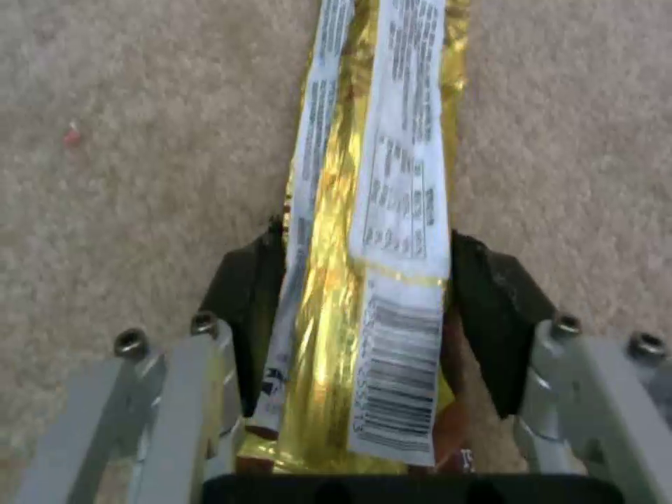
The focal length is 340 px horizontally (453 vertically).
Q1. How far from the camera would you say the point at (x=561, y=29) is?
A1. 0.165 m

Q2. Between the point at (x=561, y=29) and the point at (x=409, y=119), what's the distance?
A2. 0.106 m

Q3. Find the distance between the point at (x=408, y=64) and the point at (x=355, y=25).
A3. 0.023 m

